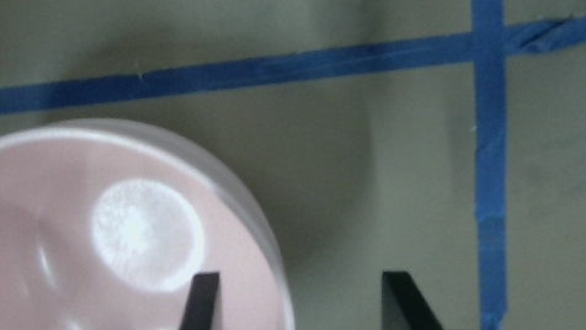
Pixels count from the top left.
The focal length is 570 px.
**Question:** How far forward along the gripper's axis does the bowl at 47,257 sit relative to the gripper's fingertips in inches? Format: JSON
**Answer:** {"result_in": 2.0}

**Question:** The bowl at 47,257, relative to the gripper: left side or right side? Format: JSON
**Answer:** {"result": "left"}

